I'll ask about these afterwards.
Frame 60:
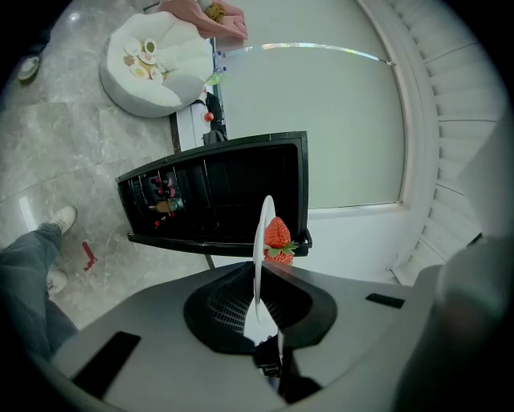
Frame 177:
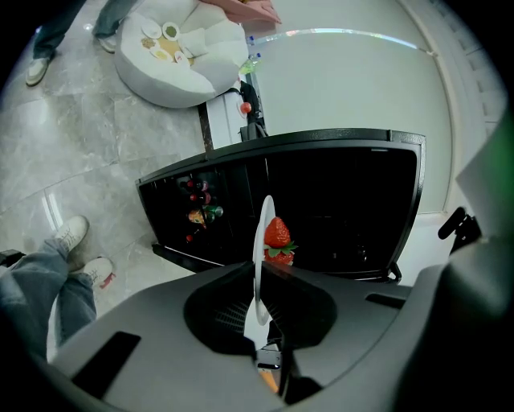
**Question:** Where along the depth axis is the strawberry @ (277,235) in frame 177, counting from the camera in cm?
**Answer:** It's 13.4cm away.

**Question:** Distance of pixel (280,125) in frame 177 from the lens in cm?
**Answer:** 86.0cm, roughly.

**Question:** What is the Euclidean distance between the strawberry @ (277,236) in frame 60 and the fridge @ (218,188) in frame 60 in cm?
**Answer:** 60.8cm

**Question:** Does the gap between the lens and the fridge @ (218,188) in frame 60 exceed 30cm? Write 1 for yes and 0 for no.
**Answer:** 1

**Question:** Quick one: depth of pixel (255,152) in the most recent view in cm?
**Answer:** Approximately 21.9cm.

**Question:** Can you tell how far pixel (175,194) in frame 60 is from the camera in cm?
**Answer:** I'd say 66.6cm.

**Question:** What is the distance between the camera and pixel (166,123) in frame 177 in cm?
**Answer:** Estimated at 57.9cm.

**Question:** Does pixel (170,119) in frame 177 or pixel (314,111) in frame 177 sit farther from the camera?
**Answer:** Probably pixel (314,111) in frame 177.

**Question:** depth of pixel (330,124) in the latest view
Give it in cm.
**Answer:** I'd estimate 72.7cm.

